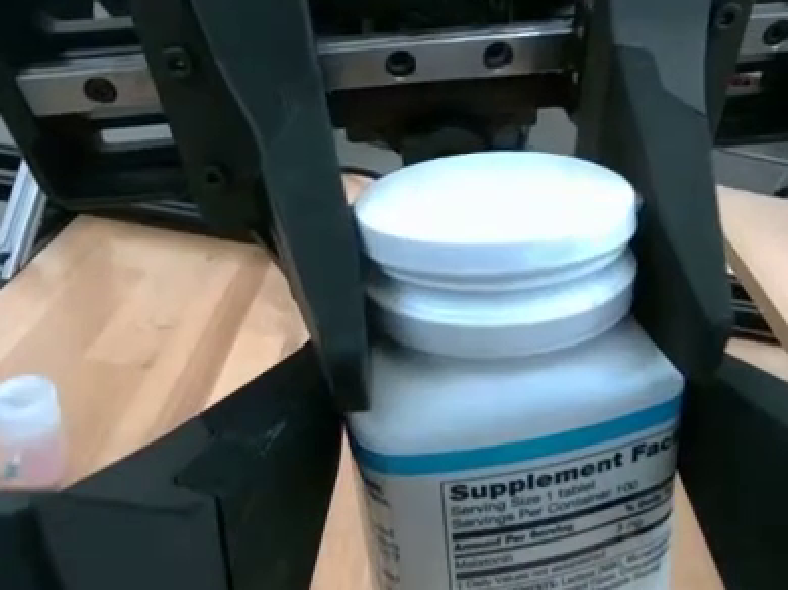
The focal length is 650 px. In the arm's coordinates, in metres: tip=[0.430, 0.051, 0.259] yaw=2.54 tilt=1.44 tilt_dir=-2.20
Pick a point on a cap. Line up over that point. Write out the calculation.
Cap: at (498, 227)
Going straight down, the gripper lands at: (497, 356)
Error right in the image ≈ -0.009 m
Error up in the image ≈ -0.017 m, ignoring height (the point only appears above the landing spot because of the viewpoint)
Image right, in the arm's axes = (cos(yaw), sin(yaw)) = (cos(2.54), sin(2.54)) = (-0.824, 0.566)
Image up, in the arm's axes = (-sin(yaw), cos(yaw)) = (-0.566, -0.824)
Move = error right × image right + error up × image up = -0.009 × (-0.824, 0.566) + (-0.017) × (-0.566, -0.824) = (0.017, 0.009) m
New position = tip + move = (0.430, 0.051) + (0.017, 0.009) = (0.447, 0.060) m
Length of the move = √(0.017² + 0.009²) = 0.019 m
Lined up already (within 0.02 m)? 0.019 < 0.02, so yes
